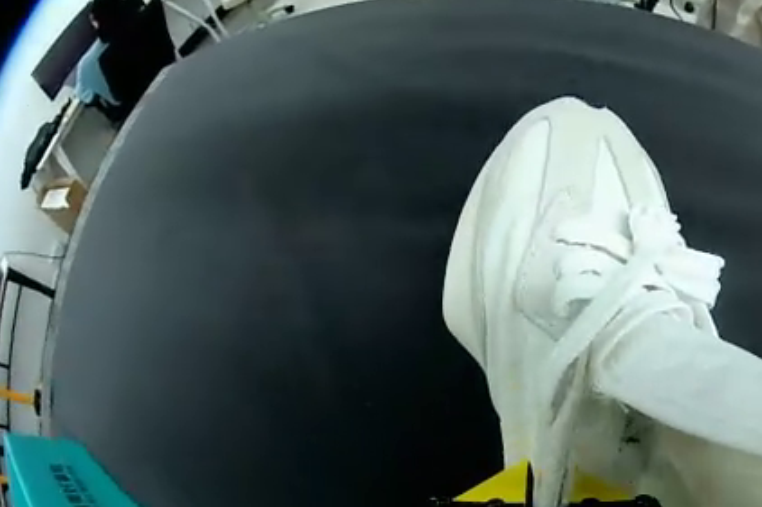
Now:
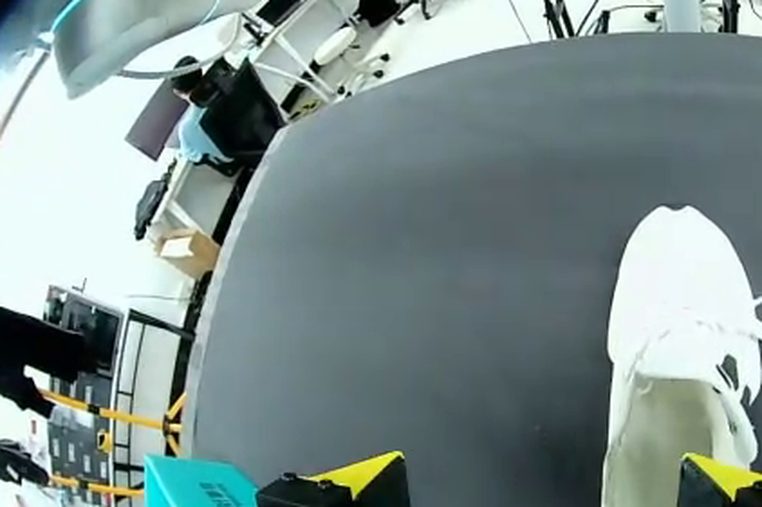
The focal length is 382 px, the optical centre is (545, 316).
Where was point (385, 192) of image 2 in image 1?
[243, 135]
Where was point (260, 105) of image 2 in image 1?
[163, 49]
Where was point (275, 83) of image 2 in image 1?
[179, 25]
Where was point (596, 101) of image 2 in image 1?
[481, 54]
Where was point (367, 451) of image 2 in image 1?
[200, 432]
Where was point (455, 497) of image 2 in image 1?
[289, 487]
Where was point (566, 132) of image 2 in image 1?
[441, 81]
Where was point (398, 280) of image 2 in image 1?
[238, 232]
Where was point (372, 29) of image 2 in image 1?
out of view
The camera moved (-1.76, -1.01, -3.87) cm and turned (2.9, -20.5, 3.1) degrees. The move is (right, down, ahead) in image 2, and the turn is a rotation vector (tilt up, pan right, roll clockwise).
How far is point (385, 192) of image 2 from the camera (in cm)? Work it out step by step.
Match in image 1: (243, 135)
Lens distortion: too large to triangulate
Estimated depth ≈ 42.8 cm
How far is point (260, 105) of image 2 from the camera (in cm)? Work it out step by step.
Match in image 1: (163, 49)
Lens distortion: too large to triangulate
Estimated depth ≈ 149.3 cm
